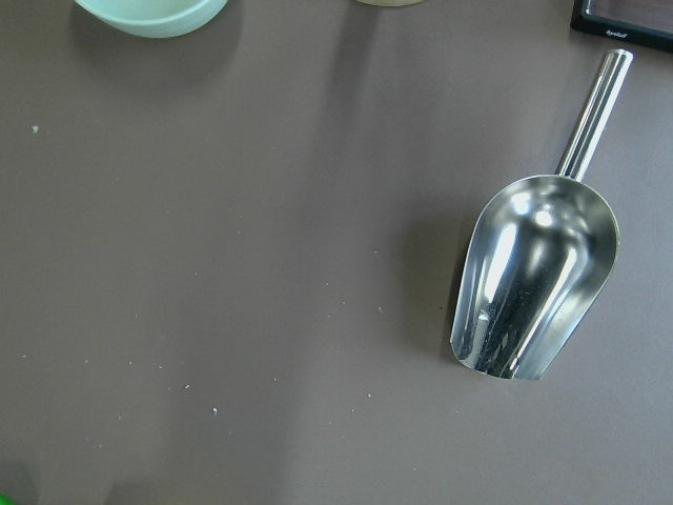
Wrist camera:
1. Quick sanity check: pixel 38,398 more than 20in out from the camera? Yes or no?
no
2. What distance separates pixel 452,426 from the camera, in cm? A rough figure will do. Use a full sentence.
From the lens, pixel 452,426 is about 36cm away.
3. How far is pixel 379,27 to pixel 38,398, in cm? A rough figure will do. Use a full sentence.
The distance separating pixel 379,27 and pixel 38,398 is roughly 38cm.
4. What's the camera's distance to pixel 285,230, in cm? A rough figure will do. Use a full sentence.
The z-distance from the camera to pixel 285,230 is 37cm.
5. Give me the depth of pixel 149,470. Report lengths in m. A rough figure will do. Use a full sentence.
Along the camera's viewing axis, pixel 149,470 is 0.35m out.
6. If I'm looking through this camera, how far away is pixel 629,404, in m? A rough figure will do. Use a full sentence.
Seen from the camera, pixel 629,404 lies at a depth of 0.36m.
